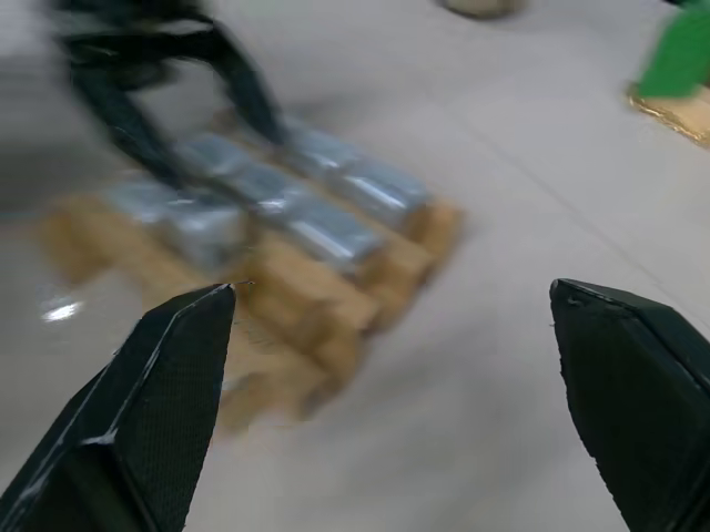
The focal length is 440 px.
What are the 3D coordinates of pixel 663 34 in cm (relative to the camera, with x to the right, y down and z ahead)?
(23.9, -17.3, 33.1)

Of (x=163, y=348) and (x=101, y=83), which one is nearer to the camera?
(x=163, y=348)

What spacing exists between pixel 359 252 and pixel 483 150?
179 mm

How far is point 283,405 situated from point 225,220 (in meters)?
0.10

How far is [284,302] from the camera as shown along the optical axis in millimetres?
228

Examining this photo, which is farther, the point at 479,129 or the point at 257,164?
the point at 479,129

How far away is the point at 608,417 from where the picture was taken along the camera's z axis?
7.5 cm

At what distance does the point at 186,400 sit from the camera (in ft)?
0.24

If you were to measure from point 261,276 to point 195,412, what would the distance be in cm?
15.7

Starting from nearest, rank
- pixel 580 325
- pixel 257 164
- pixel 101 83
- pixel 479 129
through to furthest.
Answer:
1. pixel 580 325
2. pixel 101 83
3. pixel 257 164
4. pixel 479 129

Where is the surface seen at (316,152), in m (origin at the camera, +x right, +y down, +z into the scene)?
(-0.020, -0.067, 0.264)

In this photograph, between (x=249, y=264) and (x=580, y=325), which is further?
(x=249, y=264)

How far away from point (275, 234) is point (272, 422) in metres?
0.10

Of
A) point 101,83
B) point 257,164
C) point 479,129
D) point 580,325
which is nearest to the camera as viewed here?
point 580,325

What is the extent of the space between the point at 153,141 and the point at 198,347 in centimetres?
15.3

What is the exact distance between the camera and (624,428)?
70 mm

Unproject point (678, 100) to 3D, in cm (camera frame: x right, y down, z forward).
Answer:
(27.2, -13.4, 35.9)

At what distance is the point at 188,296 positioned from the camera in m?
0.09

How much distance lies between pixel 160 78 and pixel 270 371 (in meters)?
0.17

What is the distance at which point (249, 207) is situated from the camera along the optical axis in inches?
9.48

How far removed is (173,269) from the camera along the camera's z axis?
21.9 centimetres

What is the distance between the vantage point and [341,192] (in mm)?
257

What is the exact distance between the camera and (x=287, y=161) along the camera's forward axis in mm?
270
